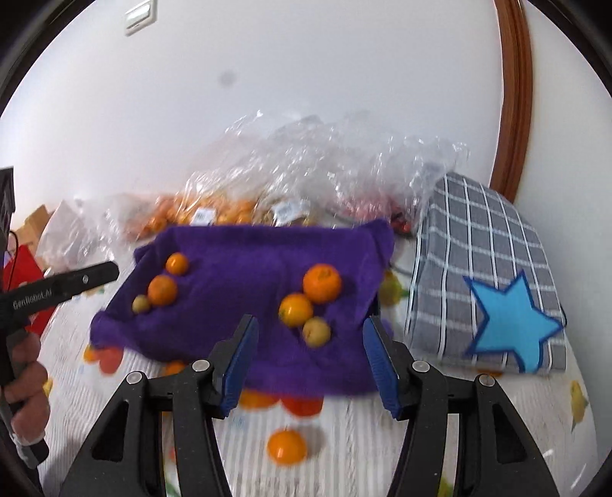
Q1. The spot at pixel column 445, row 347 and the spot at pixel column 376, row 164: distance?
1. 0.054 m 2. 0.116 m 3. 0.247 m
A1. 3

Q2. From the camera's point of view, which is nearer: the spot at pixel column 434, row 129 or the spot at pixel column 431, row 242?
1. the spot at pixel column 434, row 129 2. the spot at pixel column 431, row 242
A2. 2

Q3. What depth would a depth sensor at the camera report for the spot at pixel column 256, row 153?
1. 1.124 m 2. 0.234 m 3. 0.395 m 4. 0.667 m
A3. 3

